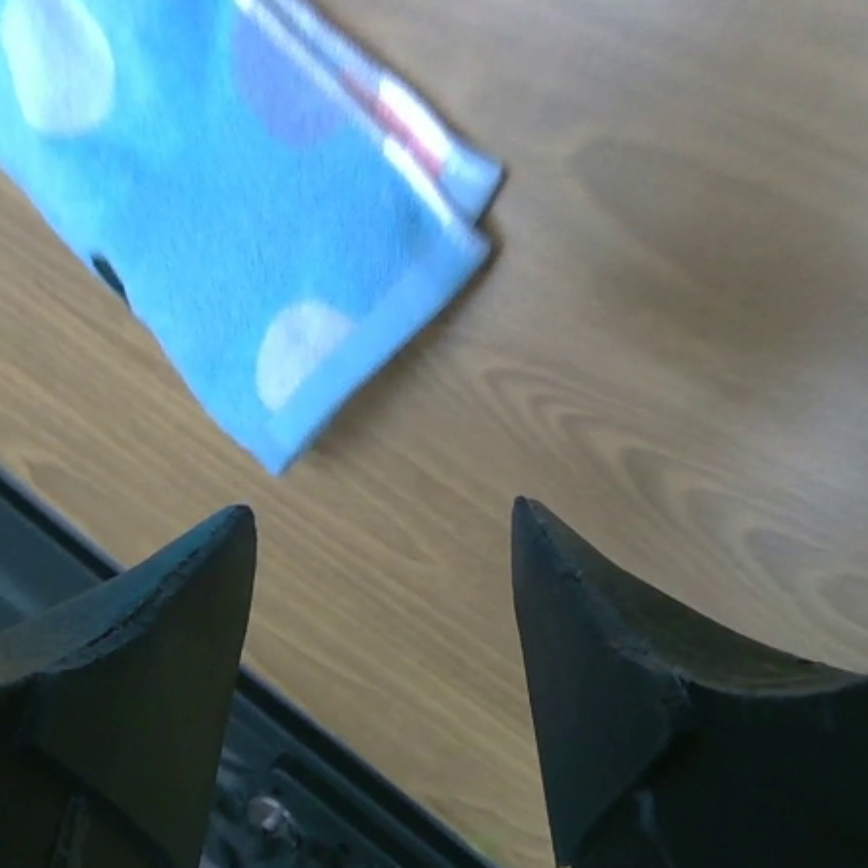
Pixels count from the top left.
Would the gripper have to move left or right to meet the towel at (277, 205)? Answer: left
